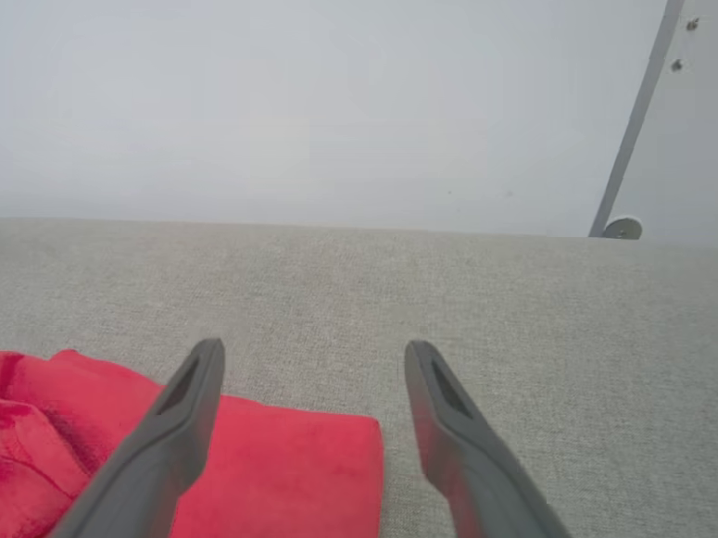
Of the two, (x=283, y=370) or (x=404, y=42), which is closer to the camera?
(x=283, y=370)

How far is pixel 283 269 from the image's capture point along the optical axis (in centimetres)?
34.1

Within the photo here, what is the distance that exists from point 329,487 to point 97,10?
54.2 cm

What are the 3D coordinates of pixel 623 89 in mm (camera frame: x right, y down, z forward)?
(255, -174, 470)

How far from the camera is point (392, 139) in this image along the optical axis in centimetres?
52.5

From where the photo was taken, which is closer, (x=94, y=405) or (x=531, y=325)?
(x=94, y=405)

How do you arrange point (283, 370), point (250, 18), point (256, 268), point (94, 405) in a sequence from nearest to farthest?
point (94, 405) < point (283, 370) < point (256, 268) < point (250, 18)

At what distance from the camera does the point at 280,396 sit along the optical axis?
24.3 centimetres

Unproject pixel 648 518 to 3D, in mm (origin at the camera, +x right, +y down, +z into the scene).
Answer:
(123, 107, 204)

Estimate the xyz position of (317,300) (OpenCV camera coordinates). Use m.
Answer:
(-0.029, 0.022, 0.310)

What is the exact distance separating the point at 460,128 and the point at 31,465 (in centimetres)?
48.0

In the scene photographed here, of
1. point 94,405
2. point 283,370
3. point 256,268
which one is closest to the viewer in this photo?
point 94,405

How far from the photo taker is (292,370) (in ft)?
0.846

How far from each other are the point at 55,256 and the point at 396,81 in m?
0.371

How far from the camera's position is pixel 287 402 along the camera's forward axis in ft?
0.790

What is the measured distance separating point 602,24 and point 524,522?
49.4cm

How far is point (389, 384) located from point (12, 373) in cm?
19.4

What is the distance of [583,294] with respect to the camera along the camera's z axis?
1.067ft

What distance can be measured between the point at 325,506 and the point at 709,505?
17.1 cm

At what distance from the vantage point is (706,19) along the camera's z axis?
434 millimetres

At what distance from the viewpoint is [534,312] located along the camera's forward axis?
307 millimetres

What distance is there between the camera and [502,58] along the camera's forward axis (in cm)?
46.4
